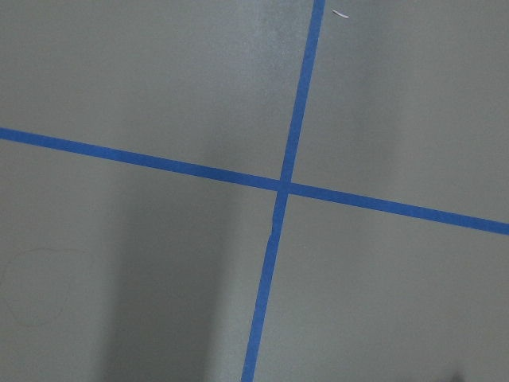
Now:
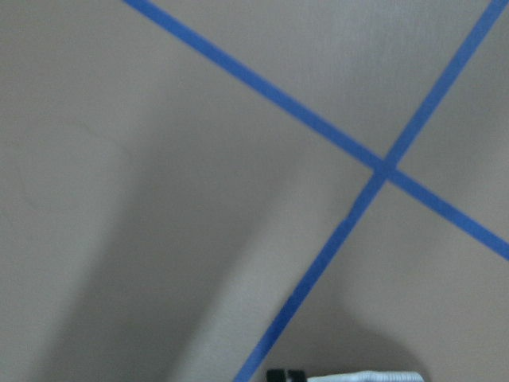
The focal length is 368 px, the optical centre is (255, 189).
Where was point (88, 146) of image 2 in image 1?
[59, 263]
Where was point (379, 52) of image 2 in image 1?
[243, 107]
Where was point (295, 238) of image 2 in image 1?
[242, 265]
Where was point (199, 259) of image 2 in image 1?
[176, 313]
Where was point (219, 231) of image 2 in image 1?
[183, 285]
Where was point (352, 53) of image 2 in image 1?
[225, 116]
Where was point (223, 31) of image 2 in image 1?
[127, 138]
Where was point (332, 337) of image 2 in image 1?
[303, 329]
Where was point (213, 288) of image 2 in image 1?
[196, 331]
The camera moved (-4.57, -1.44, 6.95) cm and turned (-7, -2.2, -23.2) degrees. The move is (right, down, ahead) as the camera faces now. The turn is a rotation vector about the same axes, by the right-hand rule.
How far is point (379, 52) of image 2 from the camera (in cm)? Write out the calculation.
In image 1: (243, 107)
Lens distortion: small
With the camera's turn undone = (243, 107) rotated by (7, 2.2, 23.2) degrees = (300, 64)
Parallax in x = 300 - 379 = -79 px
Pixels from centre = 300 - 255 = 45 px
Depth = (focal length × move right - pixels from centre × move ahead) / parallax = (368 × (-4.57) - 45 × 6.95) / (-79) = (-1681.76 - 312.75) / (-79) = -1994.51 / (-79) = 25.2 cm
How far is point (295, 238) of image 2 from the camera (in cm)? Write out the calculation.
In image 1: (242, 265)
Lens distortion: small
With the camera's turn undone = (242, 265) rotated by (7, 2.2, 23.2) degrees = (236, 212)
Parallax in x = 236 - 295 = -59 px
Pixels from centre = 236 - 255 = -19 px
Depth = (focal length × move right - pixels from centre × move ahead) / parallax = (368 × (-4.57) - (-19) × 6.95) / (-59) = (-1681.76 - (-132.05)) / (-59) = -1549.71 / (-59) = 26.3 cm
